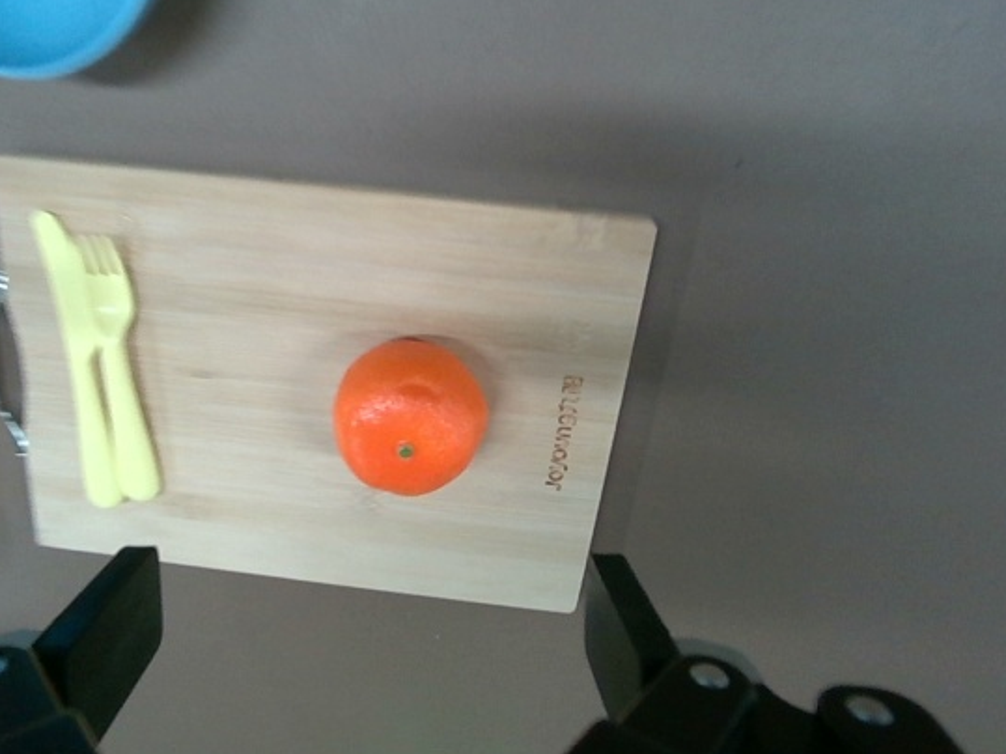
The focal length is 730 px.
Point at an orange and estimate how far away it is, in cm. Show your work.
Position in the image: (411, 409)
Edges: (373, 486), (443, 348)
Apparent size = √((443 − 373)² + (486 − 348)²) = 155 px
Actual size ≈ 7.4 cm
Distance = focal length × actual size ÷ apparent size = 730 × 7.4 ÷ 155 = 34.9 cm
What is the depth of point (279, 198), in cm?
35.4
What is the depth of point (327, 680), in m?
0.48
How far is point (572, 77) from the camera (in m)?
0.34
